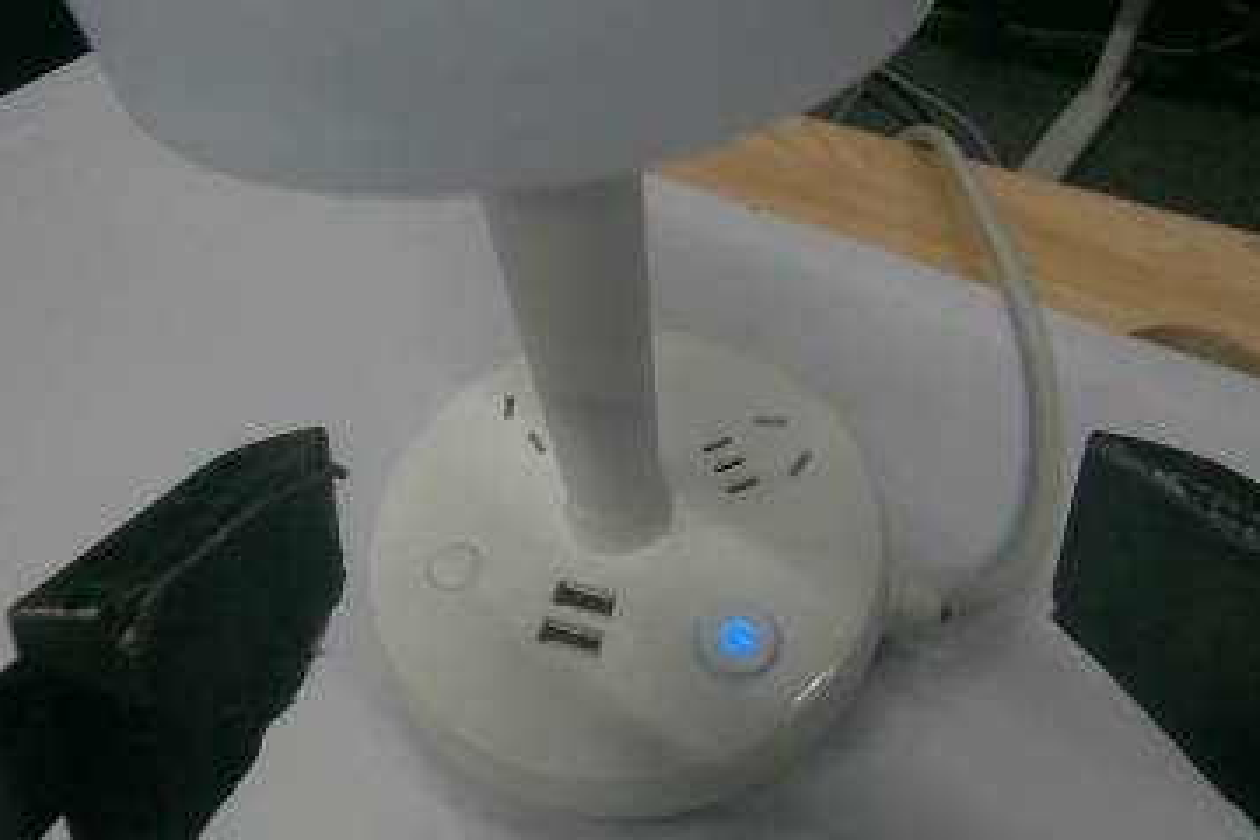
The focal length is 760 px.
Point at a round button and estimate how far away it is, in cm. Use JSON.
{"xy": [736, 628], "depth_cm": 15.1}
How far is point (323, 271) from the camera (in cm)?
28.5
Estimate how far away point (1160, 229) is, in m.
0.289
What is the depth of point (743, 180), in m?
0.331
